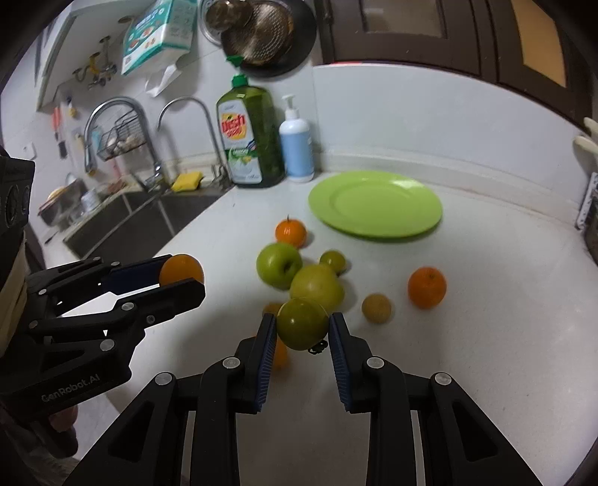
Vertical direction in the photo, the green fruit @ [302, 323] to the green plate @ [376, 204]: up.
Against the green plate @ [376, 204], in depth from the camera, the green fruit @ [302, 323] is closer.
